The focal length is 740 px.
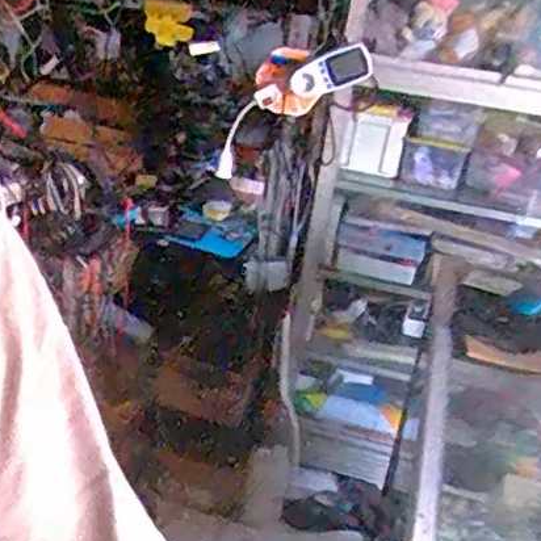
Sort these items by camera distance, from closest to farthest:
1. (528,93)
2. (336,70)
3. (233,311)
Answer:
(336,70), (528,93), (233,311)

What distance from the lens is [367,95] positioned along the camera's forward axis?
5.758 feet

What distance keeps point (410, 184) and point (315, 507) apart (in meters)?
0.899

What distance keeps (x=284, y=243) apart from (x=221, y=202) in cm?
18.7

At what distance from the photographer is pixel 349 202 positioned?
6.237 feet

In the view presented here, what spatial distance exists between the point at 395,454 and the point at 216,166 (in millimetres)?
890

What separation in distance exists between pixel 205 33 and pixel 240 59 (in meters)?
0.109

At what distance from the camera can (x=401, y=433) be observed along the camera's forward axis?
6.413 ft

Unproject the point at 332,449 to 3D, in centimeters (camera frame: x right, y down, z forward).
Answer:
(17.1, 49.8, 208.5)

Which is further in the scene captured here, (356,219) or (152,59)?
(356,219)

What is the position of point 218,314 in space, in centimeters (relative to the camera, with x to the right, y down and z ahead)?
(-13.0, 10.9, 184.0)

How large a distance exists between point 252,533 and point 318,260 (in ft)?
2.420

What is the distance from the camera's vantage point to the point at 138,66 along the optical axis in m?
1.704

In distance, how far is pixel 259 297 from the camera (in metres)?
1.811

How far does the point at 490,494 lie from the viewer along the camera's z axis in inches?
41.01

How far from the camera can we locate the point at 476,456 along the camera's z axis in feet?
3.625

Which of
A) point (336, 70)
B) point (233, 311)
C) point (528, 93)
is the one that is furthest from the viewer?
point (233, 311)

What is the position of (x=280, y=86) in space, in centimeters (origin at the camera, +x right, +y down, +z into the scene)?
(1.9, -37.9, 152.0)

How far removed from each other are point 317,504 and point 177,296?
2.304ft

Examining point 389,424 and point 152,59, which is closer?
point 152,59

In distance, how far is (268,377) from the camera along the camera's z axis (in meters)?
1.855

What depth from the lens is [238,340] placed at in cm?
185.0

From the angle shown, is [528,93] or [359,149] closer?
[528,93]
